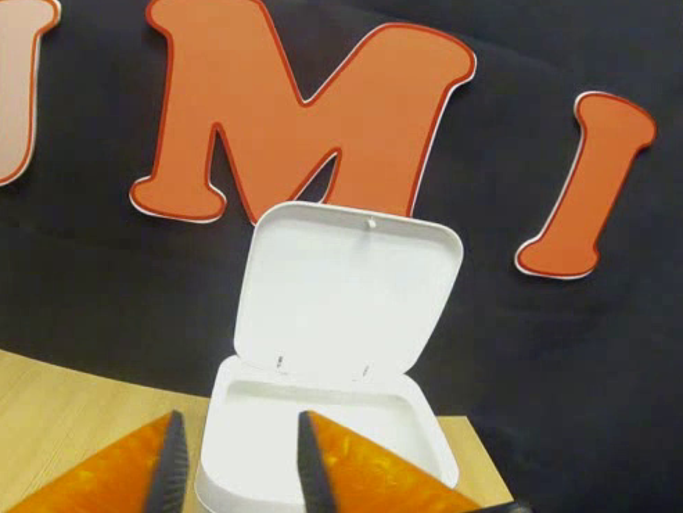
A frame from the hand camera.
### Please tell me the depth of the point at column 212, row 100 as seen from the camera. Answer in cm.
41.9

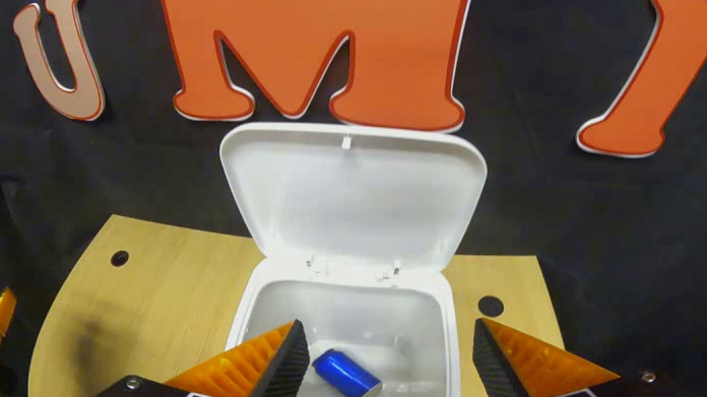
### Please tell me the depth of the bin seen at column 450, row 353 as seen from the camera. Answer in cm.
23.9

